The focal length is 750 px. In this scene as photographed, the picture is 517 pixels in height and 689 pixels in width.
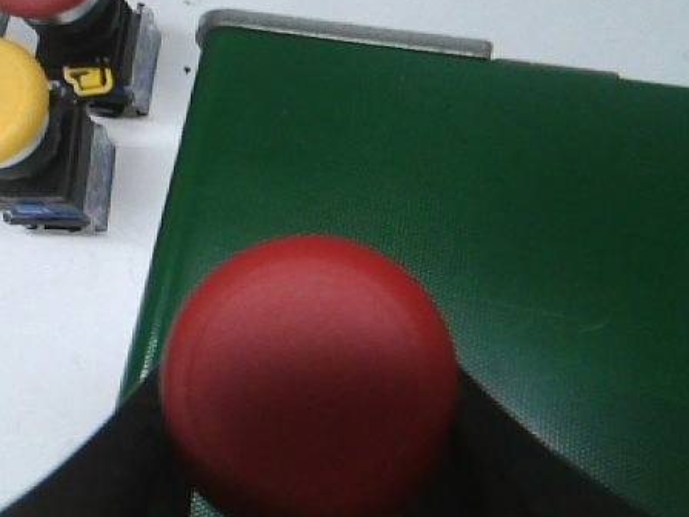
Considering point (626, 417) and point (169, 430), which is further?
point (626, 417)

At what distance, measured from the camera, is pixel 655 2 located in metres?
0.279

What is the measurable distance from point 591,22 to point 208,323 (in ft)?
0.745

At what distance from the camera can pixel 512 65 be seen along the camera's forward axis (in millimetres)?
199

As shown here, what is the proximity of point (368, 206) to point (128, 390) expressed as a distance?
7.5 cm

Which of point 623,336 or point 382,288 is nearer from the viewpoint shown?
point 382,288

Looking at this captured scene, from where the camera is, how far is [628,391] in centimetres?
17.9

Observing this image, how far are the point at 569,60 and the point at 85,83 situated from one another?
0.550ft

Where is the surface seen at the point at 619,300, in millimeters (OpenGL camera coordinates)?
(65, -10, -184)

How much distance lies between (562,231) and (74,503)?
14.1 cm

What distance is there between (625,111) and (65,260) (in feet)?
0.598

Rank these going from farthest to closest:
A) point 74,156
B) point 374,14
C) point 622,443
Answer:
point 374,14 → point 74,156 → point 622,443

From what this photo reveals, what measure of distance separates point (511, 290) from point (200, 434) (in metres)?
0.107

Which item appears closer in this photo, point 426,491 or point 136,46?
point 426,491

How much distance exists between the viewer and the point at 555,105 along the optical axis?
19.6cm

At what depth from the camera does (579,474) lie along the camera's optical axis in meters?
0.089

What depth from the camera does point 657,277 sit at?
0.609 ft

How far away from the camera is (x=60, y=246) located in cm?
25.8

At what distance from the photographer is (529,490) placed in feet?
0.274

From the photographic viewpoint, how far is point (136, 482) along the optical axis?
8.7cm

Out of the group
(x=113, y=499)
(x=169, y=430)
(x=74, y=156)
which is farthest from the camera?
(x=74, y=156)

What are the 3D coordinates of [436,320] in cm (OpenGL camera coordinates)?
(1.3, -0.9, -10.6)

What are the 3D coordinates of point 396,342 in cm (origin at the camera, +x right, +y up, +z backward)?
(0.7, -1.1, -10.1)
